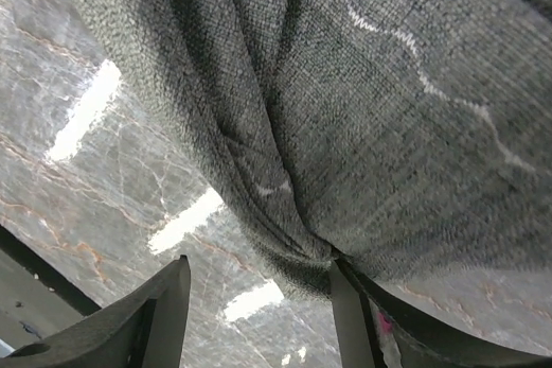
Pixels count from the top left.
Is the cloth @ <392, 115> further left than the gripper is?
no

